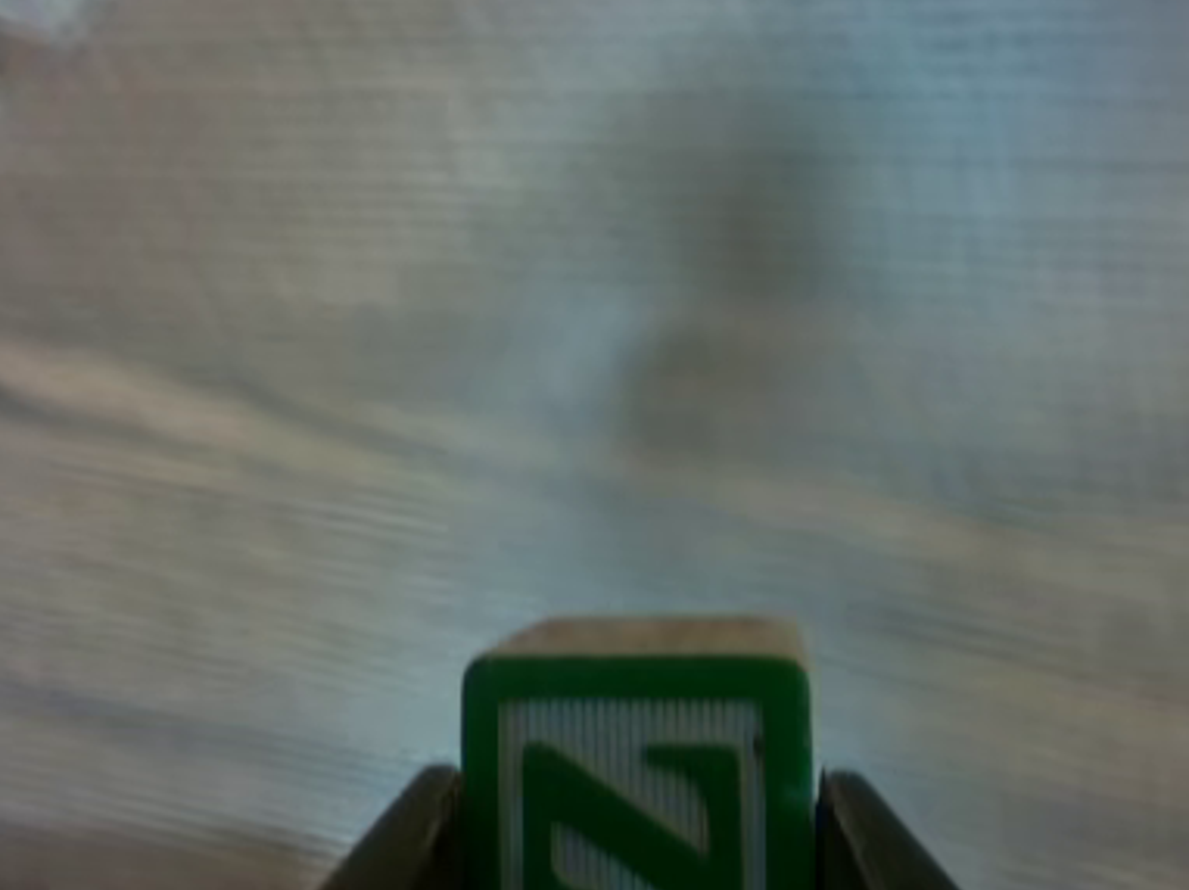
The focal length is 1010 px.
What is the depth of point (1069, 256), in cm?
17.0
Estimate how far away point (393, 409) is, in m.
0.190
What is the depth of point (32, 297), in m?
0.193
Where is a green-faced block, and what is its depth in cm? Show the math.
Location: (636, 739)
Opposite edges: (465, 815), (810, 815)
Span in the image = 810 - 465 = 345 px
Real span ≈ 2.9 cm
Distance from the camera = focal length * real span / span in the image = 1010 * 2.9 / 345 = 8.5 cm
